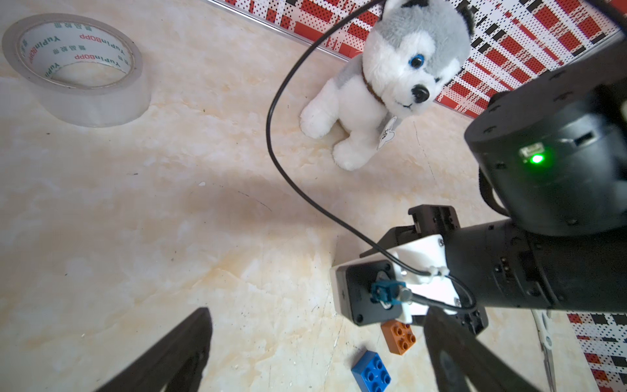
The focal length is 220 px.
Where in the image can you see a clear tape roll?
(78, 68)

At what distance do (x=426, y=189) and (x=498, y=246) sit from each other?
0.324 metres

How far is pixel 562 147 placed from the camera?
9.0 centimetres

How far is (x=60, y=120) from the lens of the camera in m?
0.223

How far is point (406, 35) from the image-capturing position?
0.734 feet

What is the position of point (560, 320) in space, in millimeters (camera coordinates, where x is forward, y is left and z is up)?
(493, -548, -268)

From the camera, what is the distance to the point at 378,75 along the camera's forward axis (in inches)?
10.05

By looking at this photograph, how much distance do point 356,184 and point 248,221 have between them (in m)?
0.188

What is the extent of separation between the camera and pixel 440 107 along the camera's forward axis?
61.7cm

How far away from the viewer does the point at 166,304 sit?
8.16 inches

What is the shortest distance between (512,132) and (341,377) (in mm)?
276

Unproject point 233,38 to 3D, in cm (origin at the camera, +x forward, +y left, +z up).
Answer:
(36.8, 14.0, 24.3)

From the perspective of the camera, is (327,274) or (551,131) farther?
(327,274)

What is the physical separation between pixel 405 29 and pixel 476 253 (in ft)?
0.681

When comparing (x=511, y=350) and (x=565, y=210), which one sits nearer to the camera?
(x=565, y=210)

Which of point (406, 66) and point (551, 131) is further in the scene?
point (406, 66)

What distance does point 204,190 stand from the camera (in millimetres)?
259

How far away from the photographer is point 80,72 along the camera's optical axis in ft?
0.806

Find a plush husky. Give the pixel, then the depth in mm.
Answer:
(389,78), 250 mm
